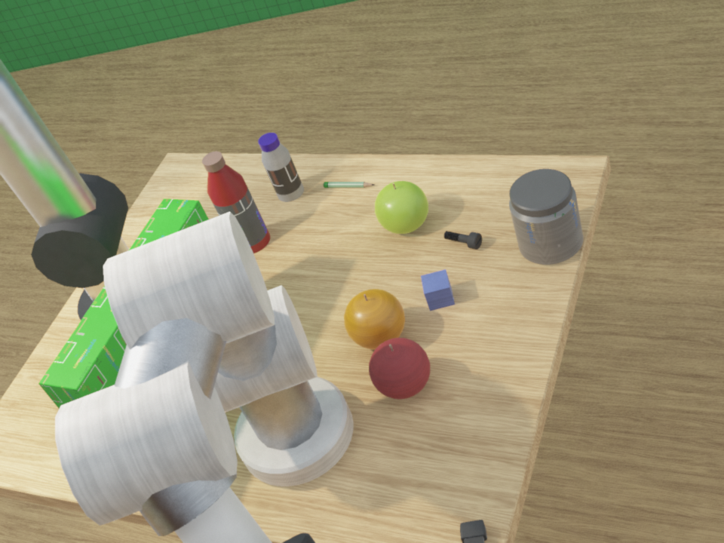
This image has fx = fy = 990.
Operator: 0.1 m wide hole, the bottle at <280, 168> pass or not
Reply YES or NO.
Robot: YES.
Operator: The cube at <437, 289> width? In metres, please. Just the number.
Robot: 0.03
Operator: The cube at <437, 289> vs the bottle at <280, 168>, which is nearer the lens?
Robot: cube
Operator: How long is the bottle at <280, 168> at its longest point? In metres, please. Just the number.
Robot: 0.11
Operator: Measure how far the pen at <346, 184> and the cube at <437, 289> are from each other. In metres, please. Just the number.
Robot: 0.31
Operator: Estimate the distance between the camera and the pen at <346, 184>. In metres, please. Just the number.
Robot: 1.51
